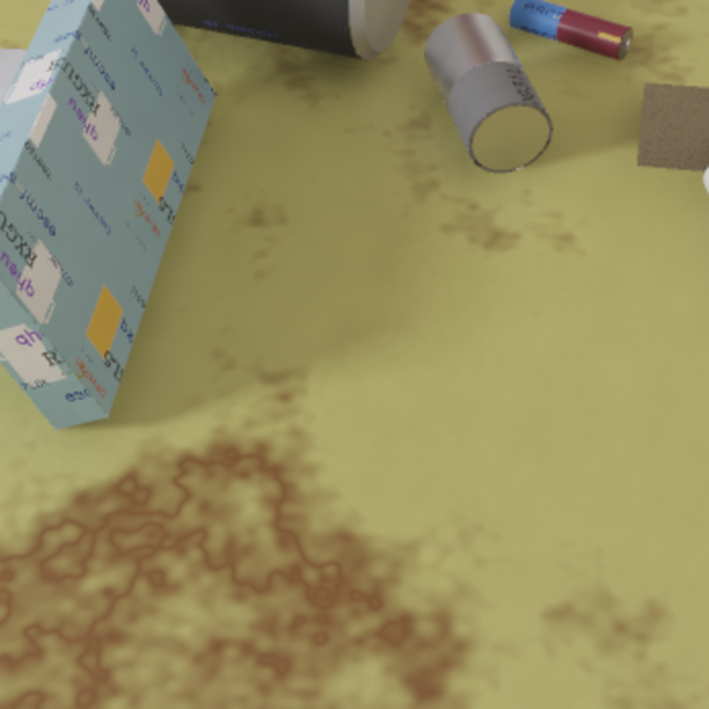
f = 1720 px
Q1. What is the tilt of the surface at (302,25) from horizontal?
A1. Around 76°.

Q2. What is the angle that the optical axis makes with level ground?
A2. Around 45°.

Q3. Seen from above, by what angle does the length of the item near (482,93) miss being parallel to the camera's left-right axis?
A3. Around 76°.

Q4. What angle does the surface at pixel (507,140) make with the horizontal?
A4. Around 90°.

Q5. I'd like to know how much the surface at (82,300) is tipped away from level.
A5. Around 66°.

